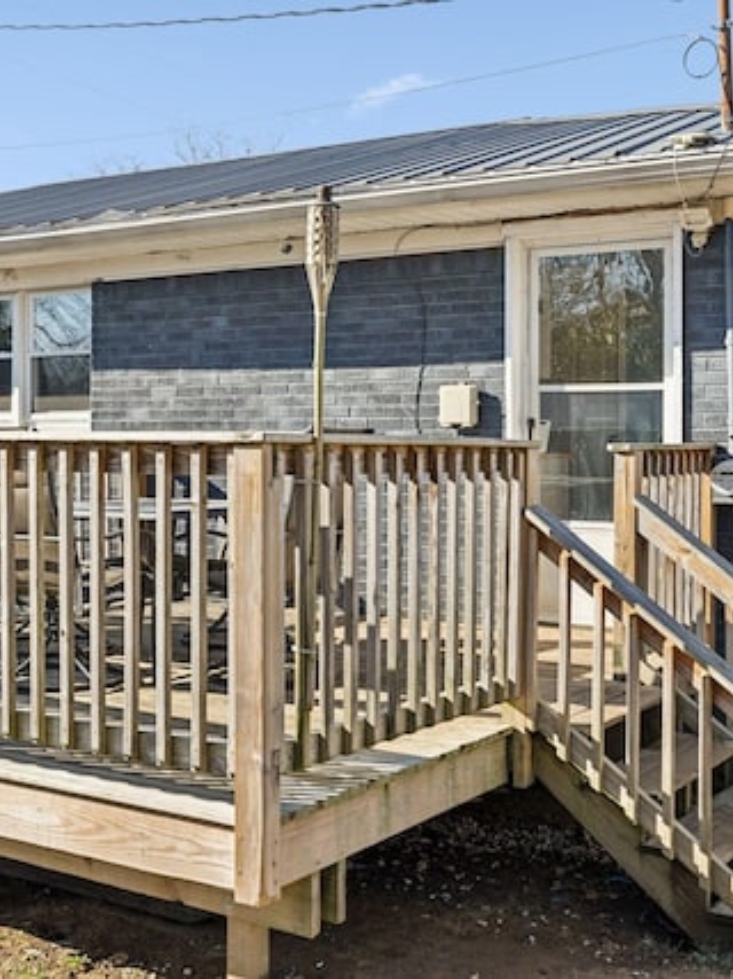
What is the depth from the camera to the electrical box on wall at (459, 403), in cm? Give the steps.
Opposite edges: (460, 382), (460, 430)
True size across the line of sight ≈ 24.2 cm
Apparent size = 430 − 382 = 48 px
Focal length ≈ 1210 px
Depth = focal length × true size / apparent size = 1210 × 24.2 / 48 = 610.0 cm
